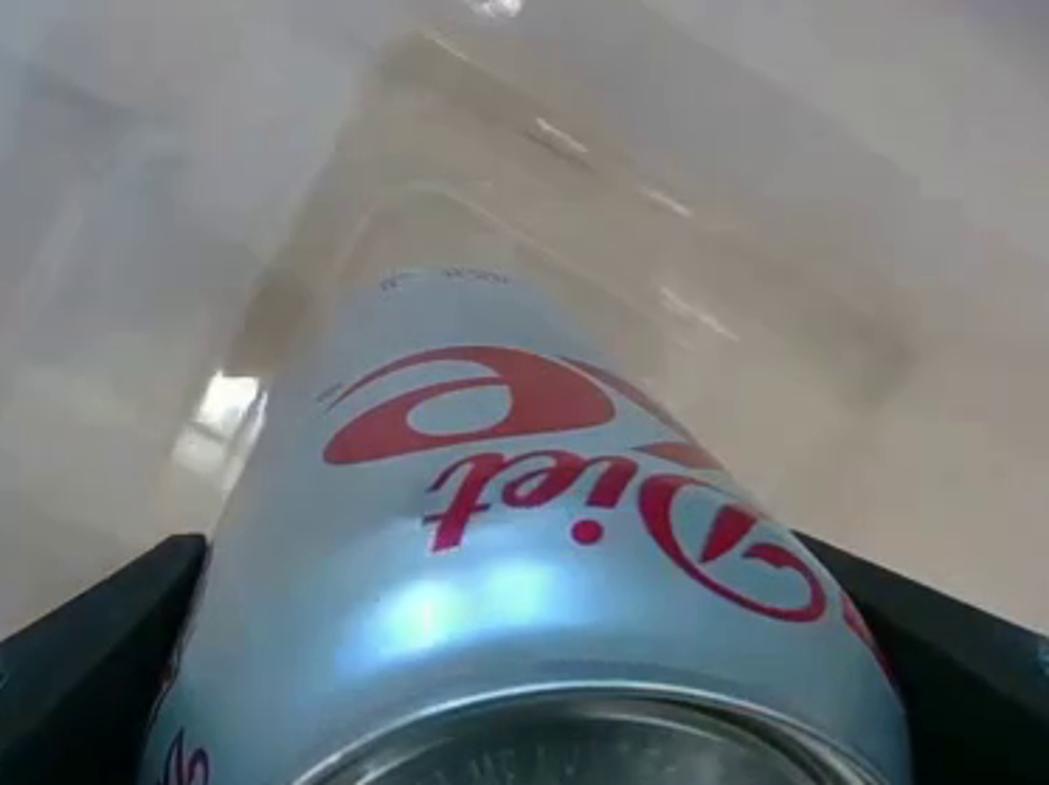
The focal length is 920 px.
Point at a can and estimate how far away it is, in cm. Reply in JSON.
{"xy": [527, 724], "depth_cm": 6.7}
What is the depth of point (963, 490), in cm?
21.0
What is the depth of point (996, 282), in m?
0.20
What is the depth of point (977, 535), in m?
0.21
